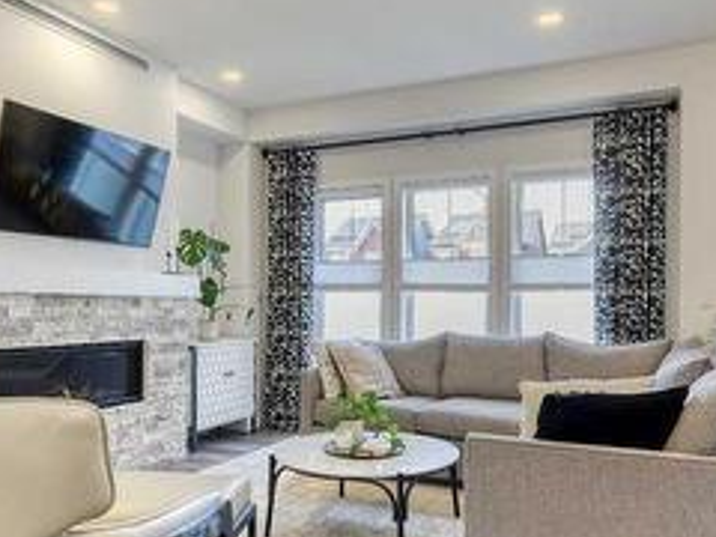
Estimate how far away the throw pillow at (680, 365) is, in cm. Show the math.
Endpoints: (656, 386), (705, 349)
Physical size ≈ 24.5 cm
Size in the image = sqrt((705 - 656)^2 + (386 - 349)^2) = 61 px
Focal length ≈ 670 px
Distance from the camera = focal length * physical size / size in the image = 670 * 24.5 / 61 = 269.1 cm
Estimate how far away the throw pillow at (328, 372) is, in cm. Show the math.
Endpoints: (325, 342), (334, 400)
Physical size ≈ 39.0 cm
Size in the image = sqrt((334 - 325)^2 + (400 - 342)^2) = 59 px
Distance from the camera = focal length * physical size / size in the image = 670 * 39.0 / 59 = 442.9 cm
